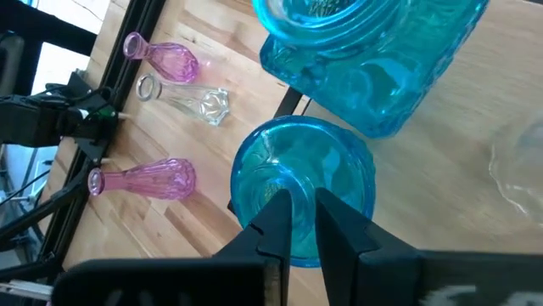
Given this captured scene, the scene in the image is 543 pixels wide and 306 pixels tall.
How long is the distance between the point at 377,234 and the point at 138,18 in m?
0.628

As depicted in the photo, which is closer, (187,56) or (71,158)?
(187,56)

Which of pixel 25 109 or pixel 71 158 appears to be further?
pixel 71 158

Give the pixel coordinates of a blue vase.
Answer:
(303, 189)

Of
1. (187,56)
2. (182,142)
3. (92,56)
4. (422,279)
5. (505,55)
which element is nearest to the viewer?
(422,279)

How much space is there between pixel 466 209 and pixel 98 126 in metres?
0.622

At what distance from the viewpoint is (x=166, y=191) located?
1.400 ft

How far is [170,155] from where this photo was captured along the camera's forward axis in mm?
492

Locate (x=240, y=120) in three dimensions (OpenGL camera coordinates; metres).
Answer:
(-0.056, 0.050, -0.422)

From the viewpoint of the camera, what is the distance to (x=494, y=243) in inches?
5.98

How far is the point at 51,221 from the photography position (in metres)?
0.646

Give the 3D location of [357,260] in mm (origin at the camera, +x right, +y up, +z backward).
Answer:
(18, -25, -63)

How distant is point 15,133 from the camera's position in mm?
438

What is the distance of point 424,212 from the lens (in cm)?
16.9

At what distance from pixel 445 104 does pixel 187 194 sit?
1.305ft

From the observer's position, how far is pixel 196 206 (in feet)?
1.498

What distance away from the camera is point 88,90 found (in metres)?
0.588
